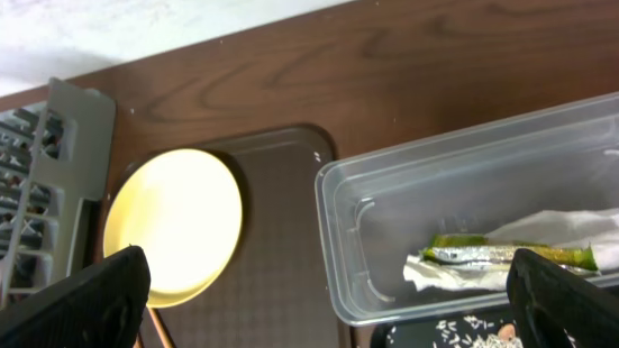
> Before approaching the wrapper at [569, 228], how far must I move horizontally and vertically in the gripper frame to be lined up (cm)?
21.5 right / 12.7 down
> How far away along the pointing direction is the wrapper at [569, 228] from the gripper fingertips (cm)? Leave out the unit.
19.0
